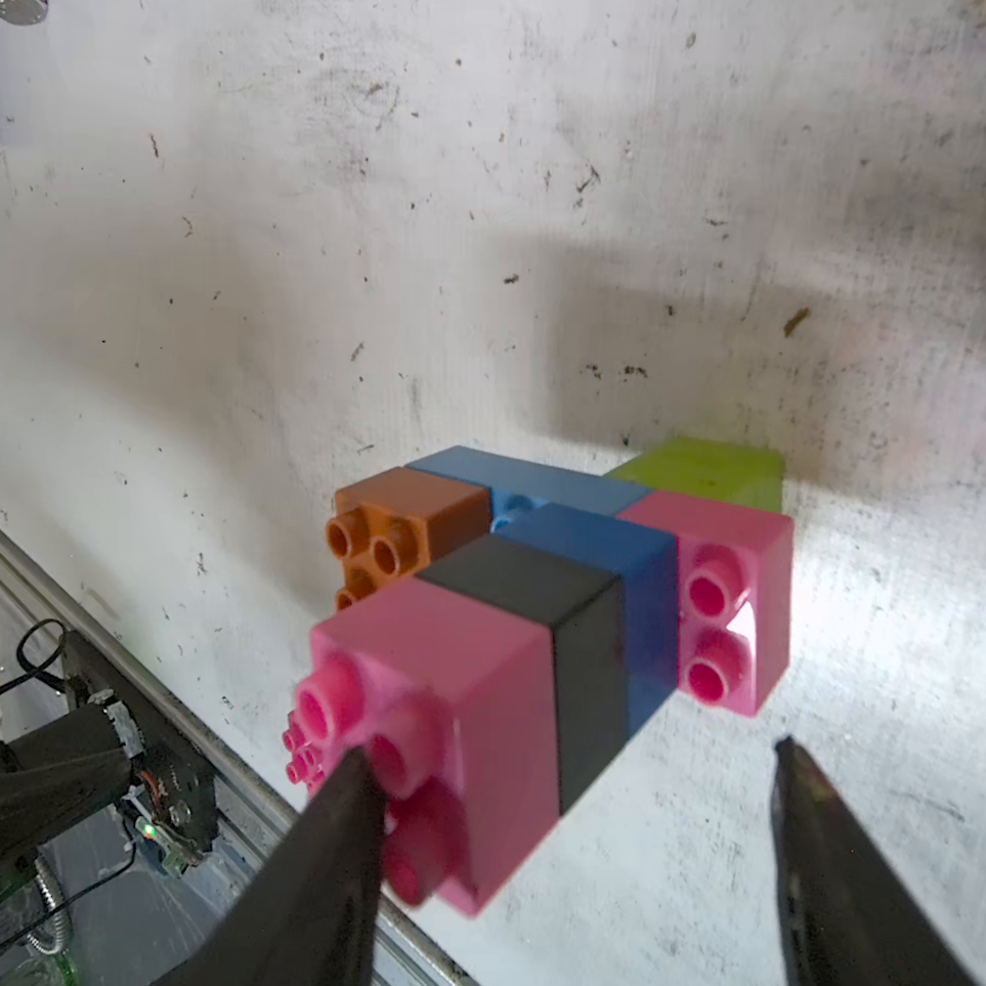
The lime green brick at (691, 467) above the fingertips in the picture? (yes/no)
Yes.

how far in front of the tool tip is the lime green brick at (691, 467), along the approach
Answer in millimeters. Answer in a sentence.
In the pointing direction, the distance still to close between the jaws and the lime green brick at (691, 467) is 87 millimeters.

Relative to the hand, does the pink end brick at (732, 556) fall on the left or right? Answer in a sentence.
The pink end brick at (732, 556) is positioned to the gripper's right.

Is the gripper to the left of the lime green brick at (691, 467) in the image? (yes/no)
Yes

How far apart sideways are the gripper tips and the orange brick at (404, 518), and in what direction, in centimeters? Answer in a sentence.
The lateral move that lines the hand up with the orange brick at (404, 518) is 4.1 centimeters left.

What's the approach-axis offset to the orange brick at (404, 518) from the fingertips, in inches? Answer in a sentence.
To be level with the orange brick at (404, 518), the gripper must still advance 2.5 inches.

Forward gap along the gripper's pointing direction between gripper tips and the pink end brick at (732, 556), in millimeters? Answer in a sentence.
Counting only the direction the gripper points, the pink end brick at (732, 556) is ahead of the jaw tips by 43 millimeters.

